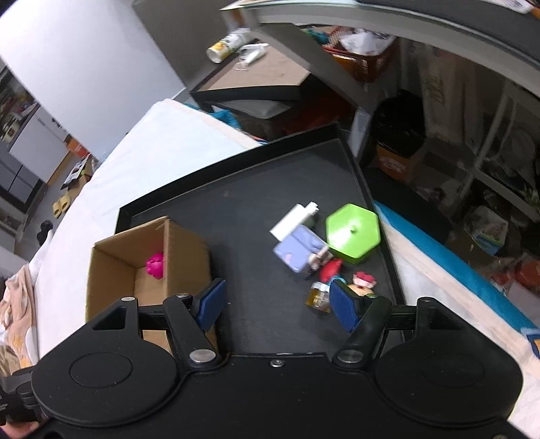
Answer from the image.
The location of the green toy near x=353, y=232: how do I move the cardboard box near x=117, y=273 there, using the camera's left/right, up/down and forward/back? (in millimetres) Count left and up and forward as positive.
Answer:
-298, 63, -68
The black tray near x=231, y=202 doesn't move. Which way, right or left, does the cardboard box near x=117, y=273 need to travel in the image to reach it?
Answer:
right
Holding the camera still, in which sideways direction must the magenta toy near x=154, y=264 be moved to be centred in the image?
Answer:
right
